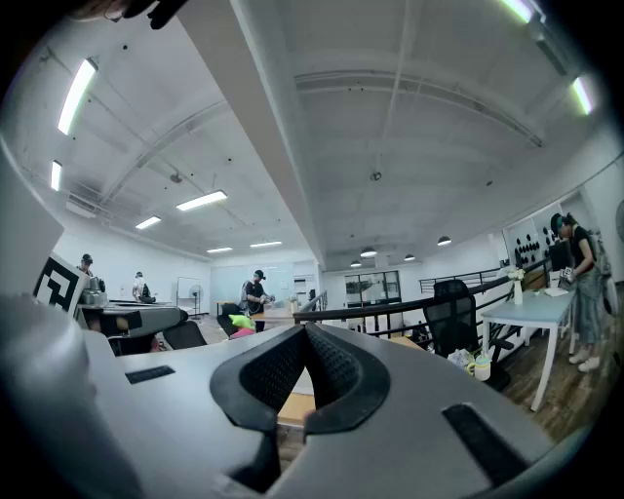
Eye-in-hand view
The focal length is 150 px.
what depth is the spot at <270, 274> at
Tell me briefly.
Seen from the camera, the spot at <270, 274> lies at a depth of 234.2 inches.
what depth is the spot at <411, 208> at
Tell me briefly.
Seen from the camera, the spot at <411, 208> lies at a depth of 173.3 inches.
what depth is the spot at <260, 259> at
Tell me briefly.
Seen from the camera, the spot at <260, 259> lies at a depth of 242.1 inches.
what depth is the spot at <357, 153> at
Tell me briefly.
Seen from the camera, the spot at <357, 153> lies at a depth of 97.7 inches.
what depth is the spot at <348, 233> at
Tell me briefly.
Seen from the camera, the spot at <348, 233> lies at a depth of 247.9 inches.
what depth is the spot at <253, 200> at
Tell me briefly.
Seen from the camera, the spot at <253, 200> lies at a depth of 153.0 inches.
